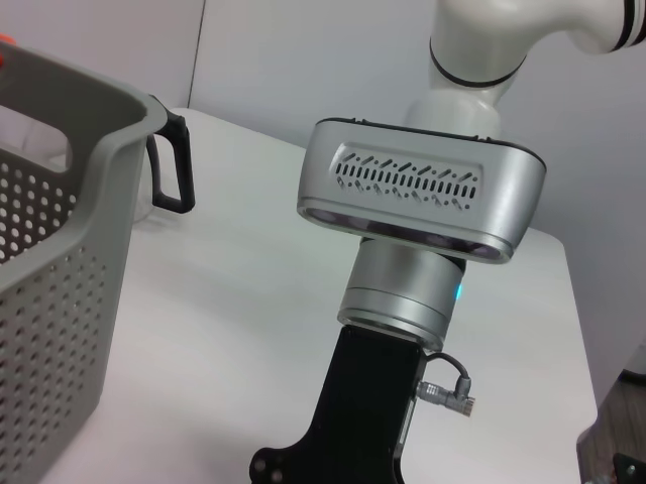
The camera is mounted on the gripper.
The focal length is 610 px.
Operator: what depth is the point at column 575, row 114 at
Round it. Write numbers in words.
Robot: Eighty-three centimetres
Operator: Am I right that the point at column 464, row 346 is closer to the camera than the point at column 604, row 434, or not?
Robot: Yes
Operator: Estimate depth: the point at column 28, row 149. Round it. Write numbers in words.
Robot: Sixty-one centimetres
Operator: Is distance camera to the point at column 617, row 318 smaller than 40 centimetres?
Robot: No
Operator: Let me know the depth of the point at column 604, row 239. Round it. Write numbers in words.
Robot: Eighty-nine centimetres
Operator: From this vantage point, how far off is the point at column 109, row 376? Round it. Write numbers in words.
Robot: Forty-one centimetres
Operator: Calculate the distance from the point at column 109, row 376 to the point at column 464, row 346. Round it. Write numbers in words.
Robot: Thirty centimetres
